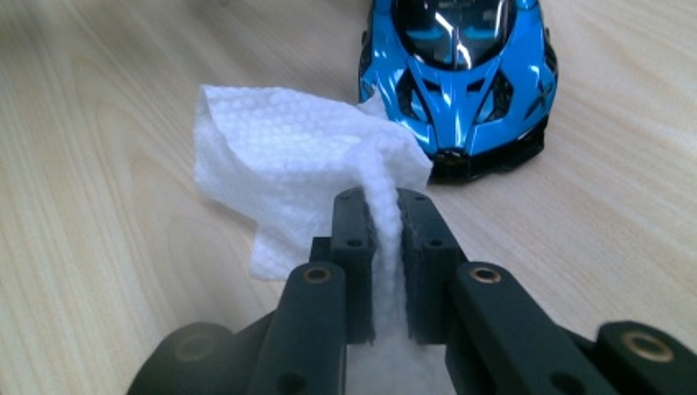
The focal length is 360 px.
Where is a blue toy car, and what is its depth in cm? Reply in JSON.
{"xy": [457, 66], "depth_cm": 12.2}
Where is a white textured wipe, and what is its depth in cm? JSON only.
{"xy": [291, 147], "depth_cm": 10.1}
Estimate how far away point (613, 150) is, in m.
0.128
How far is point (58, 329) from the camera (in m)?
0.122
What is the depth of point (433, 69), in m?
0.123
